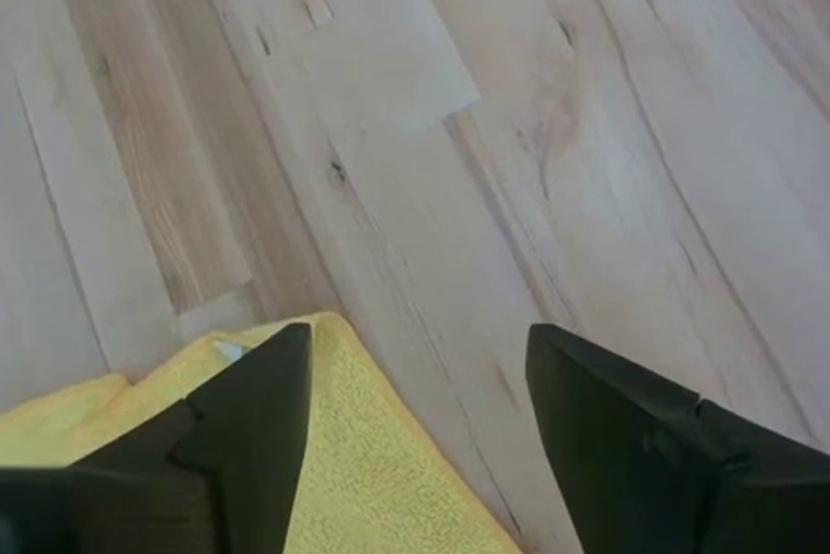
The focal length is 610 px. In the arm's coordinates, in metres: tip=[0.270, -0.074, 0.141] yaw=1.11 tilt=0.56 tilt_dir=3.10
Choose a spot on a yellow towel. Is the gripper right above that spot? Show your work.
Yellow towel: pixel (390, 515)
Going straight down, the gripper lands at: (475, 336)
Offset right in the picture ≈ -0.037 m
Offset up in the picture ≈ -0.075 m
Picture right, in the arm's axes = (cos(yaw), sin(yaw)) = (cos(1.11), sin(1.11)) = (0.445, 0.896)
Picture up, in the arm's axes = (-sin(yaw), cos(yaw)) = (-0.896, 0.445)
Move = offset right · picture right + offset up · picture up = -0.037 · (0.445, 0.896) + (-0.075) · (-0.896, 0.445) = (0.051, -0.067) m
Goal = tip + move = (0.270, -0.074) + (0.051, -0.067) = (0.321, -0.141) m
Length of the move = √(0.051² + (-0.067)²) = 0.084 m
Lined up (within 0.02 m)? 0.084 ≥ 0.02, so no
